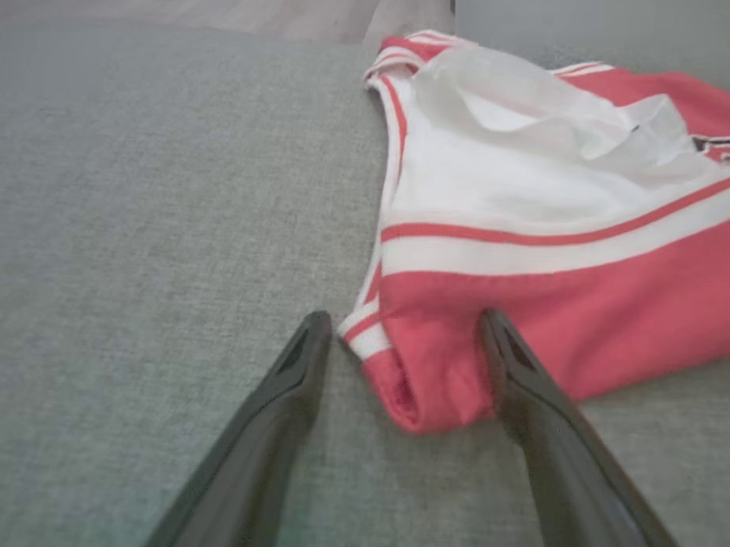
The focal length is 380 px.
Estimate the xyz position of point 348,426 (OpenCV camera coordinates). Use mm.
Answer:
(-4, 36, 90)

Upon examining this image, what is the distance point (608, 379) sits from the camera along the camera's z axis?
9.5 centimetres

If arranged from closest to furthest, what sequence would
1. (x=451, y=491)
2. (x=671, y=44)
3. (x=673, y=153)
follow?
(x=451, y=491) → (x=673, y=153) → (x=671, y=44)

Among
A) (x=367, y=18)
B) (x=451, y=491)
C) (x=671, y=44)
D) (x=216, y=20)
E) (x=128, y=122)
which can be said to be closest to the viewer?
(x=451, y=491)

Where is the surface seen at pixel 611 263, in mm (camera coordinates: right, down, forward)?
(74, -3, 109)

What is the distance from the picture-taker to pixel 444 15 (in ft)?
4.68

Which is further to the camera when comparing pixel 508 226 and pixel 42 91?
pixel 42 91

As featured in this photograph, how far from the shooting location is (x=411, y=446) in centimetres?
8.8

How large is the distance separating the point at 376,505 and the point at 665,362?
85mm

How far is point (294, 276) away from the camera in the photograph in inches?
4.62

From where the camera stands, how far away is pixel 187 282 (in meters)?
0.12

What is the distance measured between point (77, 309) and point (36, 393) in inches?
0.94

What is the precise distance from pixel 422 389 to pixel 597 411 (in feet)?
0.17

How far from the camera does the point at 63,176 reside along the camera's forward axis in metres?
0.14

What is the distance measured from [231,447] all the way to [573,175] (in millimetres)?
134

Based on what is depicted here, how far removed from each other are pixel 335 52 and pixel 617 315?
0.23 meters

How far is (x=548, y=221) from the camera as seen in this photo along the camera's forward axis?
0.383ft

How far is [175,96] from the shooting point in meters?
0.19

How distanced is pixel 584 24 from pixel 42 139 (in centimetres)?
51.2

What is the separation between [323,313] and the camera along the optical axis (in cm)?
10.1

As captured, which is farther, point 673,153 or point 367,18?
point 367,18

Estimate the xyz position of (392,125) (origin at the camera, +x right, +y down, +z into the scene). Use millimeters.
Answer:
(11, -60, 158)

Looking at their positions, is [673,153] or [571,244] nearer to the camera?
[571,244]
